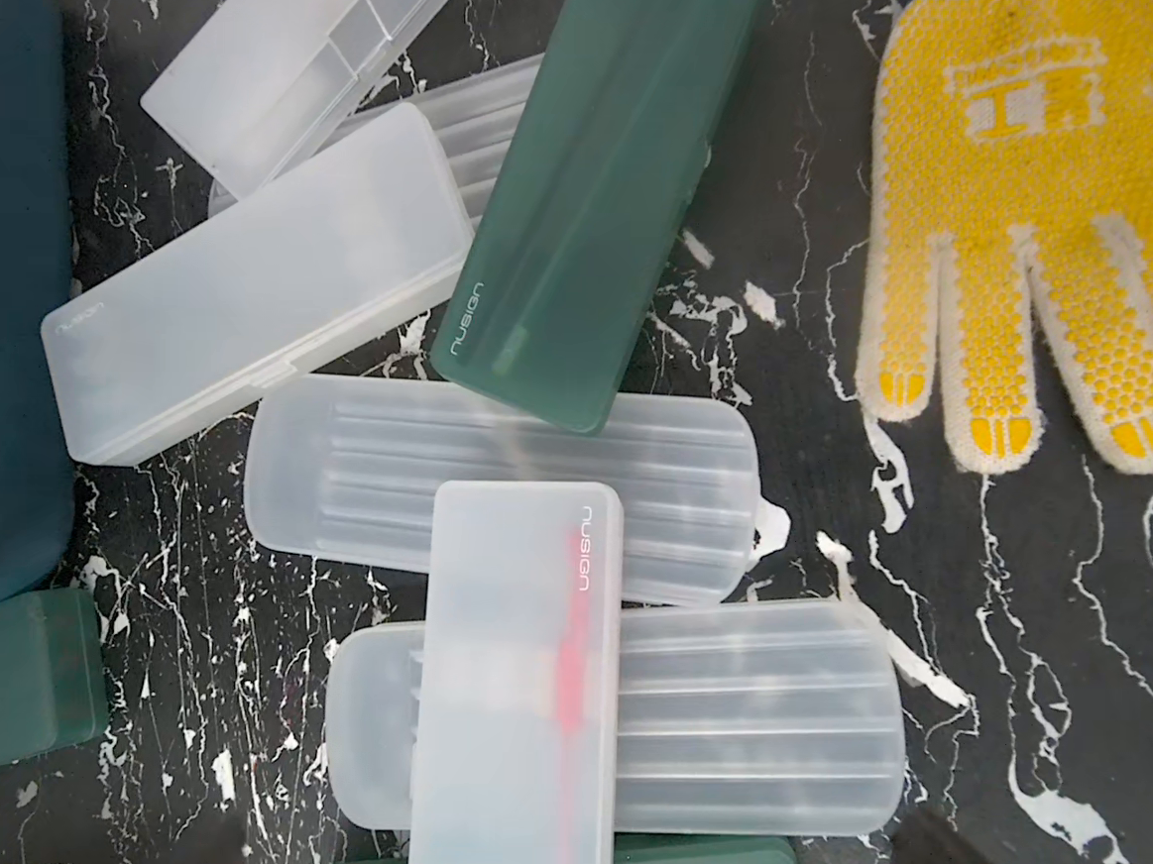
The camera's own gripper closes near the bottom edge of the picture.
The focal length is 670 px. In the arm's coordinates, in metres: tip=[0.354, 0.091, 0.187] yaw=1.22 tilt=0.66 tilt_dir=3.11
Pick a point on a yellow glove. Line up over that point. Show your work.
Yellow glove: at (1077, 27)
Where the gripper would land: (674, 677)
Offset right in the picture ≈ 0.153 m
Offset up in the picture ≈ 0.227 m
Picture right, in the arm's axes = (cos(yaw), sin(yaw)) = (cos(1.22), sin(1.22)) = (0.344, 0.939)
Picture up, in the arm's axes = (-sin(yaw), cos(yaw)) = (-0.939, 0.344)
Move = offset right · picture right + offset up · picture up = 0.153 · (0.344, 0.939) + 0.227 · (-0.939, 0.344) = (-0.161, 0.222) m
Target = tip + move = (0.354, 0.091) + (-0.161, 0.222) = (0.193, 0.313) m
Distance to move = √((-0.161)² + 0.222²) = 0.274 m
Already lined up (within 0.02 m)? 0.274 ≥ 0.02, so no
